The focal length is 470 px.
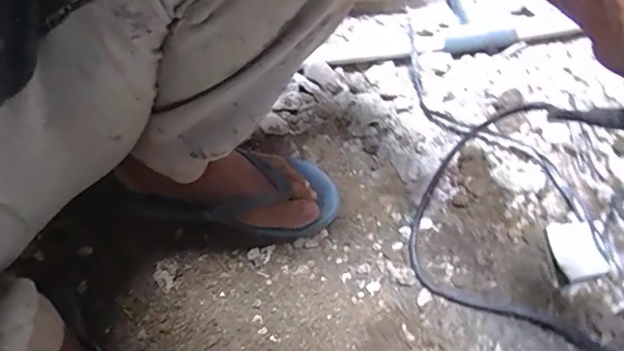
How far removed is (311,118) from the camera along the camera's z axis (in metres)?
0.610

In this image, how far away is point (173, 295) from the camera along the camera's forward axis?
484 millimetres

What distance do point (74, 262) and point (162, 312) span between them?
0.433 feet

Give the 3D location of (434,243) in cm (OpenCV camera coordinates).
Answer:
(13.1, 7.4, 50.6)

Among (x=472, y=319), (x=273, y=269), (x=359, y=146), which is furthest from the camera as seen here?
(x=359, y=146)

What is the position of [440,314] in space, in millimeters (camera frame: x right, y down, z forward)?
(127, 136, 464)

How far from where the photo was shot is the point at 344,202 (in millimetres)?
550

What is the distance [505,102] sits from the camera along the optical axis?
22.91 inches

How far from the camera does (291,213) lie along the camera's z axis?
1.682 feet

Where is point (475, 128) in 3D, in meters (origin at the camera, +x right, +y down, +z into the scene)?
(0.199, -0.058, 0.572)

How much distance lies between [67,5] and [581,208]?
1.688 feet

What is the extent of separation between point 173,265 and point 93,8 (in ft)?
1.018

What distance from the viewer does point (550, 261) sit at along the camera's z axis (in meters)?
0.486

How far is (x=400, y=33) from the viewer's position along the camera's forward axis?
2.193 feet

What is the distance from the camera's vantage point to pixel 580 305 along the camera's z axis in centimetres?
46.5

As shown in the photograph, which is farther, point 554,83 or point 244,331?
point 554,83

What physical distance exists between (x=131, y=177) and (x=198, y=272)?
149 mm

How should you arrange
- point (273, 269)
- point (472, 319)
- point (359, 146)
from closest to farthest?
1. point (472, 319)
2. point (273, 269)
3. point (359, 146)

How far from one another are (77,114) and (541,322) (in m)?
0.435

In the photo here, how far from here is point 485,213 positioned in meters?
0.516

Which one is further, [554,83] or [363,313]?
[554,83]

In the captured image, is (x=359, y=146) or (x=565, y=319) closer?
(x=565, y=319)

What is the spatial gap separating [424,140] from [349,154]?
94mm
